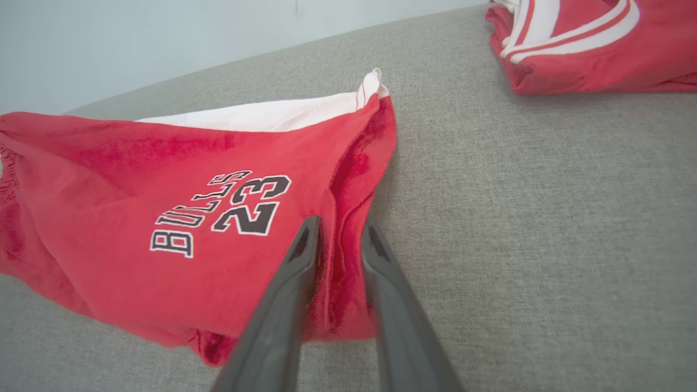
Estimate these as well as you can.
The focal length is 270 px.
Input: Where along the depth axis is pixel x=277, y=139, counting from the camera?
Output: 170 mm
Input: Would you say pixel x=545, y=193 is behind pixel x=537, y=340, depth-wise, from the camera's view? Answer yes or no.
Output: yes
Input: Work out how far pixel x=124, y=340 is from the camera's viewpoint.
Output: 145 mm
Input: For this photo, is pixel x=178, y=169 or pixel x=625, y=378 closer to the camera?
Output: pixel x=625, y=378
